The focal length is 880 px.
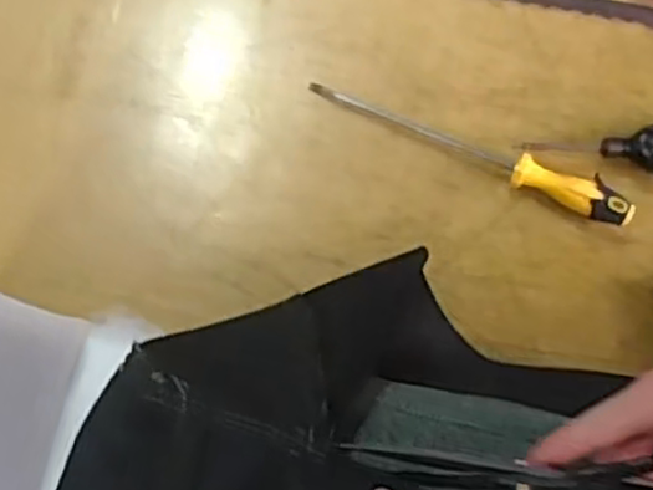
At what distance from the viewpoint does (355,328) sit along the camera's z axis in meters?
0.631

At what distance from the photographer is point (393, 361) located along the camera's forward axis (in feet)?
2.132

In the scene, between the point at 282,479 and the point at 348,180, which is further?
the point at 348,180

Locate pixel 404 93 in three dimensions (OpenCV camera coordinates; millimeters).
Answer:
(69, -138, 805)

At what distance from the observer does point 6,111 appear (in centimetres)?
80.9

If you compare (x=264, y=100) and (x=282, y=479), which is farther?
(x=264, y=100)

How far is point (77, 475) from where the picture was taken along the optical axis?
1.671 feet

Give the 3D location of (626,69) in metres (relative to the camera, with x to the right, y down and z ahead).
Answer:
(0.270, -0.161, 0.822)

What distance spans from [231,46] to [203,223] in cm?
17.4

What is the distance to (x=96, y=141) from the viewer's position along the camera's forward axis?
0.789 m

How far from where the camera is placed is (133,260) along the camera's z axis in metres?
0.757

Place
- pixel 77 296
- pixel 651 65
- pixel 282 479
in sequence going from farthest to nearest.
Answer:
pixel 651 65 → pixel 77 296 → pixel 282 479

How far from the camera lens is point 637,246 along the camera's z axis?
0.795 metres

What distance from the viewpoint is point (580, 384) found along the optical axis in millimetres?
732

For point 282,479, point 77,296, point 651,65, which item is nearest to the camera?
point 282,479

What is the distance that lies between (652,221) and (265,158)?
35.3cm

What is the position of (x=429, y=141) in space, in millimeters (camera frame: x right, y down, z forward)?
(90, -94, 794)

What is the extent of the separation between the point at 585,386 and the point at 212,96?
40.3cm

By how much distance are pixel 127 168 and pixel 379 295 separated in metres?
0.282

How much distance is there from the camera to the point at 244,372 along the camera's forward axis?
1.781ft

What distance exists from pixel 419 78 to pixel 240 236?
0.726ft

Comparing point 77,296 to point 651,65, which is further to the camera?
point 651,65

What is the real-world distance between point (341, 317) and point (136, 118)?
30.0 cm
